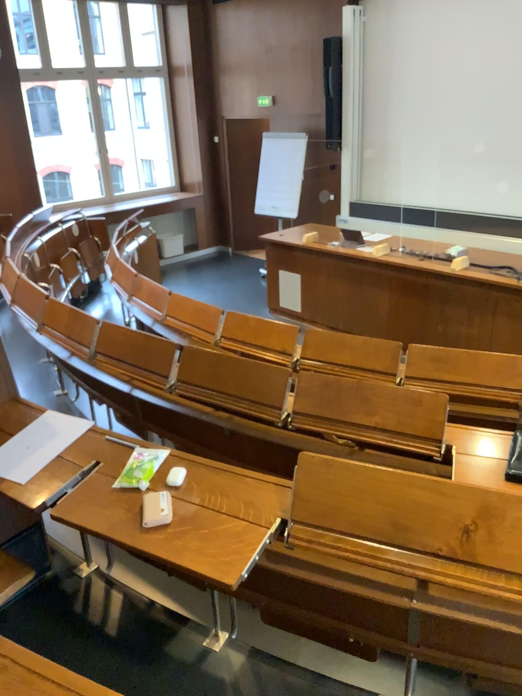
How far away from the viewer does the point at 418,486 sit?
1.27 m

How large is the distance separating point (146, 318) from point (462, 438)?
2.78 m

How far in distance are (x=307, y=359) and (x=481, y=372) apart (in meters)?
0.87

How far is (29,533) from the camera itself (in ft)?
6.63

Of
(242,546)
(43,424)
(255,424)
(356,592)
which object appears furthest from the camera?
(255,424)

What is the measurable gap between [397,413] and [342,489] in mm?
812

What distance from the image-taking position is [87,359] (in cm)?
310

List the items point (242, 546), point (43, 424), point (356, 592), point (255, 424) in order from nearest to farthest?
point (242, 546)
point (356, 592)
point (43, 424)
point (255, 424)

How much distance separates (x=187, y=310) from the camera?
379 cm

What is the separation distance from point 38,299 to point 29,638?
2125 millimetres

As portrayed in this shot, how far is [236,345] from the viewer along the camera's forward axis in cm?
341

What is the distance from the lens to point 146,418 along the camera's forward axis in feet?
10.5

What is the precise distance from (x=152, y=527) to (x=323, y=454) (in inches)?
35.2

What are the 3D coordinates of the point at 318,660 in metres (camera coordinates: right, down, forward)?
(0.22, 1.19, 2.16)

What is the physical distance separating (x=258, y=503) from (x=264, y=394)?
89 centimetres

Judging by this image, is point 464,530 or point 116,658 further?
point 116,658

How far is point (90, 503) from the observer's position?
1.52 m

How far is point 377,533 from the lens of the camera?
1.30m

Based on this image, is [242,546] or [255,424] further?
[255,424]

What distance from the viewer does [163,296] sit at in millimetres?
4016

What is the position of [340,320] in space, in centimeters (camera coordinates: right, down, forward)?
(43, -10, 312)

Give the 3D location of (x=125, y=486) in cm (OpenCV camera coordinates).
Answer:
(-36, 39, 156)

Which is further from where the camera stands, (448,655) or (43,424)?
(43,424)
